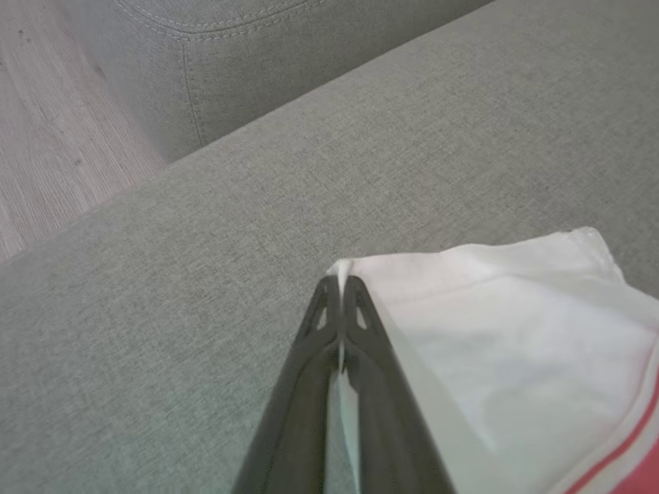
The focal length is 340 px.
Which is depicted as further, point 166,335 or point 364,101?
point 364,101

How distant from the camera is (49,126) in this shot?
584 mm

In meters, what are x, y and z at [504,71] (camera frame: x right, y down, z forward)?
(0.093, -0.094, 0.178)

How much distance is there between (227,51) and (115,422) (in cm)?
24.3

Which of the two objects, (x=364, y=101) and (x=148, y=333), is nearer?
(x=148, y=333)

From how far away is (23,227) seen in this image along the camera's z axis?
526 mm

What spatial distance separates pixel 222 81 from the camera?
0.259 m

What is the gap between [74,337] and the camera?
0.130 m

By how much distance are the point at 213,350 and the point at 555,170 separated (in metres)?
0.168

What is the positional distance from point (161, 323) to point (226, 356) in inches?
1.16

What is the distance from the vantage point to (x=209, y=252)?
0.466ft

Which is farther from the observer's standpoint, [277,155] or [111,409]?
[277,155]

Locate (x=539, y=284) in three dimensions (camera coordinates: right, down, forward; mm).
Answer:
(82, 15, 126)

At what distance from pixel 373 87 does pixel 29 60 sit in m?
0.776

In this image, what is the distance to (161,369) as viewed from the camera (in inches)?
4.86

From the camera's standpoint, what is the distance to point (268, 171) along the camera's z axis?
158mm

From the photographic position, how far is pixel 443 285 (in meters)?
0.132

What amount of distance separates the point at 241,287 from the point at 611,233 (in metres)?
0.160

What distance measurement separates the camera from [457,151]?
15.7 cm

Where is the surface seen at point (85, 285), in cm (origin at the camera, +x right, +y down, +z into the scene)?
(-10.1, 1.6, 14.0)

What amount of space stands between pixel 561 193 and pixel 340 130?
0.106m
